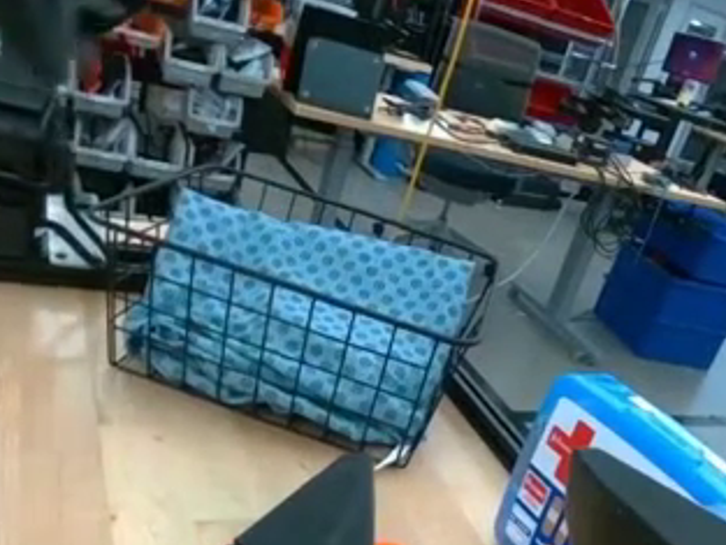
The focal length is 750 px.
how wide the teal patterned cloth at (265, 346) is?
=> 22 cm
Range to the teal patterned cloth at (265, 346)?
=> 54 cm
